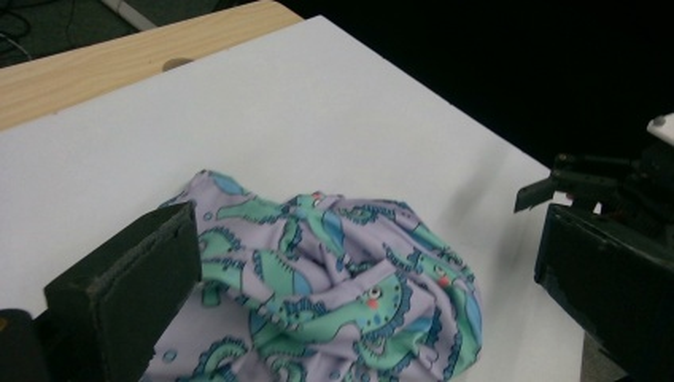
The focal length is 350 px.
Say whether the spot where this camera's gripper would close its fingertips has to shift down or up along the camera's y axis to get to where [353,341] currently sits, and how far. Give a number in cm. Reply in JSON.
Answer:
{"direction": "down", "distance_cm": 8.2}

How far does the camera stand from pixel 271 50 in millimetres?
458

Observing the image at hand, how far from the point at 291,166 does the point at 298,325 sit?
0.643 feet

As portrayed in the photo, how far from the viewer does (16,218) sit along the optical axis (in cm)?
24.4

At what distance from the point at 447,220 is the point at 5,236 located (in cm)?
37.2

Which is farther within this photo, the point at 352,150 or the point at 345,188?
the point at 352,150

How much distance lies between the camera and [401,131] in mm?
440

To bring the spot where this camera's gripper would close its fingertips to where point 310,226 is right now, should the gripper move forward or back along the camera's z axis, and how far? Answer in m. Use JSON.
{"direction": "forward", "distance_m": 0.117}

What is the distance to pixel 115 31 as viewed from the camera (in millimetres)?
1374

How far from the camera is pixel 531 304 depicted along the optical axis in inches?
13.31

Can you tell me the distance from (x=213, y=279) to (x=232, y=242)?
4.3 cm

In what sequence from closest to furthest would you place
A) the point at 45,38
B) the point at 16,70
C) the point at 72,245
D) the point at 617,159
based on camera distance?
the point at 72,245 → the point at 617,159 → the point at 16,70 → the point at 45,38

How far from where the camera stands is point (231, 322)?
7.67 inches

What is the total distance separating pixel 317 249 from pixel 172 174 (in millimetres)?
165

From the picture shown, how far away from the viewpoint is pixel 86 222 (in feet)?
0.84

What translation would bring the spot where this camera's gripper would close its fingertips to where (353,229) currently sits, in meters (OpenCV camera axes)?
(0.002, 0.019, 0.126)

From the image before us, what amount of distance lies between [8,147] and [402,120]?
397 millimetres

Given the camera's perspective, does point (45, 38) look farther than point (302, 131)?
Yes

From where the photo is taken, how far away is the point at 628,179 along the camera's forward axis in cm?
27.9

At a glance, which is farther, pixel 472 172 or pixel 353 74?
pixel 353 74

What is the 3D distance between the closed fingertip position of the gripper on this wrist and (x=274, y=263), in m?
0.11

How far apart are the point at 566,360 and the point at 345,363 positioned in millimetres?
231

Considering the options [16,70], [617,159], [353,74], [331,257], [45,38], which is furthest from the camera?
[45,38]

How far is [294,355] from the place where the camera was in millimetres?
209

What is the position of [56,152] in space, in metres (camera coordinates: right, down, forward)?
(-0.231, -0.032, 0.282)

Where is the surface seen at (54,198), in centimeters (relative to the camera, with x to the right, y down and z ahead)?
(-21.5, 0.5, 26.0)

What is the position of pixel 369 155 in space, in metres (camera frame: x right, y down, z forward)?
(0.037, -0.041, 0.396)
